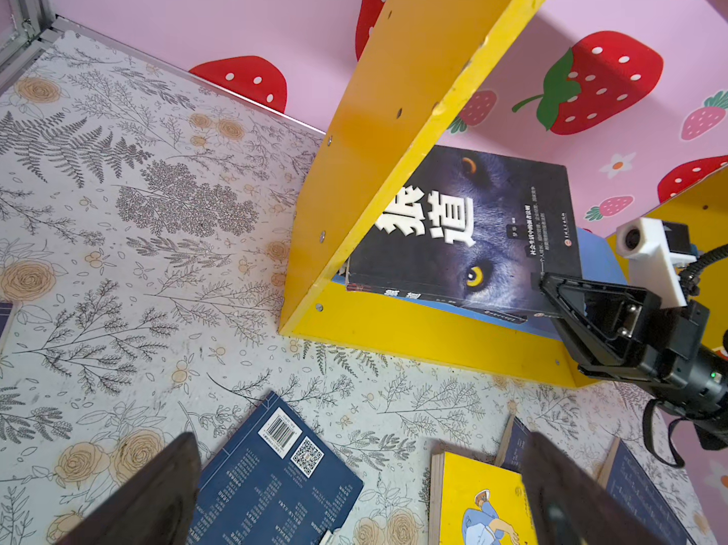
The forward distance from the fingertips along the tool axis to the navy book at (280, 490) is 12.8 cm.
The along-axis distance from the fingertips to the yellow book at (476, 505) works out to 15.7 cm.
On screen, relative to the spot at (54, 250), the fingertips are lower.
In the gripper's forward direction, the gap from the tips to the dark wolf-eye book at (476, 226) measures 22.7 cm.
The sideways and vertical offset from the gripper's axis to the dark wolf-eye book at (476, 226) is 10.8 cm right and 3.0 cm down.
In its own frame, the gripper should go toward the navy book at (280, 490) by 7.3 cm left and 23.1 cm down.
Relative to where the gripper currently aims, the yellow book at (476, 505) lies 12.9 cm right and 31.0 cm down.
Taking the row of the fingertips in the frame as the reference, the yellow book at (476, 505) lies below it.
